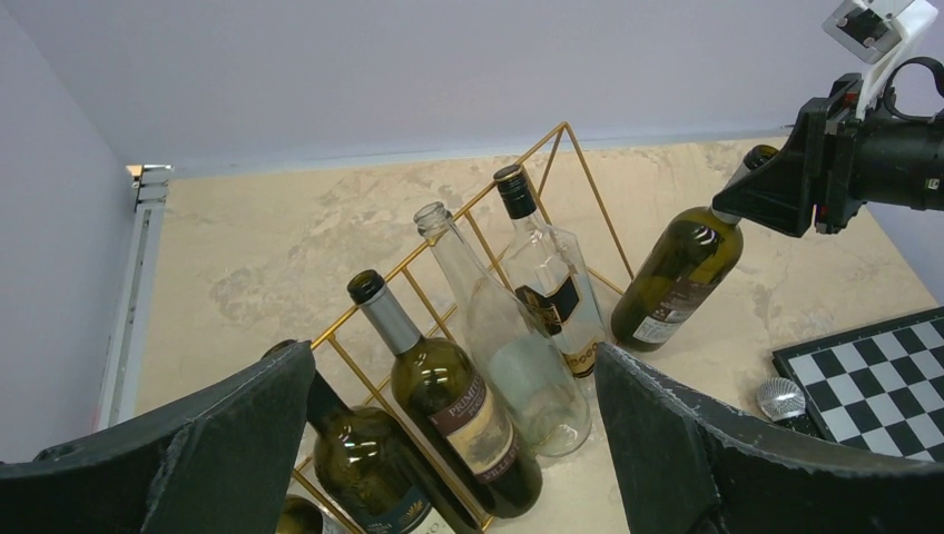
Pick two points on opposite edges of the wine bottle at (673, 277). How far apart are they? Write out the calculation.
Physical size ≈ 6.8 cm
Opposite edges: (646, 260), (704, 297)
Apparent size = √((704 - 646)² + (297 - 260)²) = 69 px
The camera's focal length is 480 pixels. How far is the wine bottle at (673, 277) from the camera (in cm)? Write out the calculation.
Depth = focal length × physical size / apparent size = 480 × 6.8 / 69 = 47.3 cm
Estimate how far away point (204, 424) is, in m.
0.087
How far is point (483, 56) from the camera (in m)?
0.659
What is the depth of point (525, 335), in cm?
46.7
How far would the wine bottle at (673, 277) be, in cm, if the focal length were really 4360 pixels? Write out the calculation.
Depth = focal length × physical size / apparent size = 4360 × 6.8 / 69 = 429.7 cm
